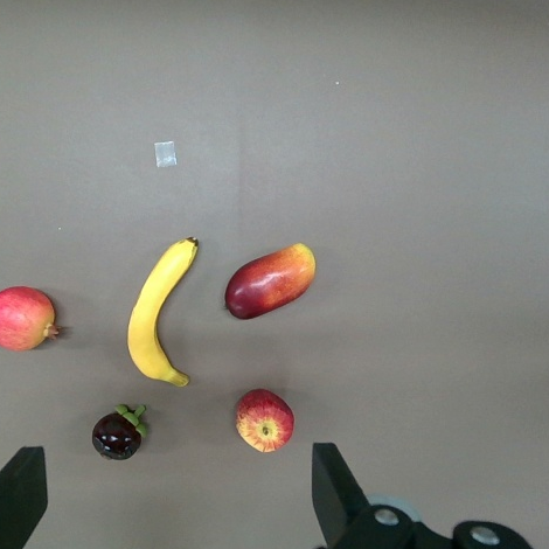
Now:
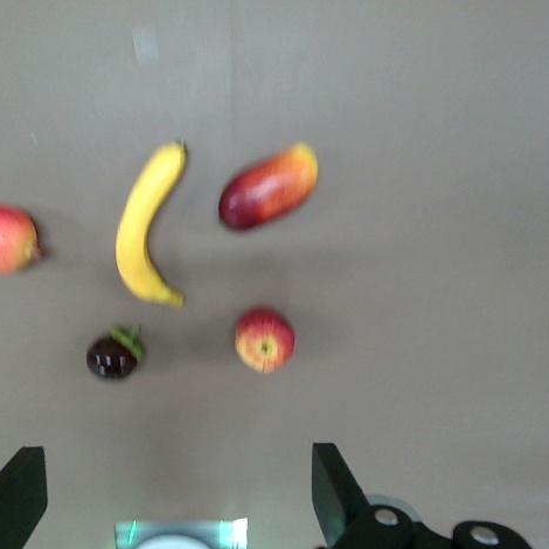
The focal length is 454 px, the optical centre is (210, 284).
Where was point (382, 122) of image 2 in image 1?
[372, 225]
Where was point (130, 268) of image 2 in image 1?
[140, 349]
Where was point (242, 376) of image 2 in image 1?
[242, 458]
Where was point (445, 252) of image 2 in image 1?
[433, 342]
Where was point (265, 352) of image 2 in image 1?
[266, 434]
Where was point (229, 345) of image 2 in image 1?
[231, 426]
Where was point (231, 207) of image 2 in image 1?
[237, 297]
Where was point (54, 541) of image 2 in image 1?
out of view
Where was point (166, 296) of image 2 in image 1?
[172, 376]
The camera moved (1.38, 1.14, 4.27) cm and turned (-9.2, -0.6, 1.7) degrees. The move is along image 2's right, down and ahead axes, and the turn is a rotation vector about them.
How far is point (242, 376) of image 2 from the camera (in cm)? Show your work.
Same point in image 1: (242, 458)
Lens distortion: small
Without the rotation = (242, 458) rotated by (9.2, 0.6, -1.7) degrees = (249, 378)
Shift in x = 249 − 242 = 7 px, too small to triangulate
Depth ≈ 59.7 cm
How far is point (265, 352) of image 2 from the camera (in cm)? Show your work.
Same point in image 1: (266, 434)
Lens distortion: small
Without the rotation = (266, 434) rotated by (9.2, 0.6, -1.7) degrees = (272, 355)
Shift in x = 272 − 265 = 7 px, too small to triangulate
Depth ≈ 51.9 cm
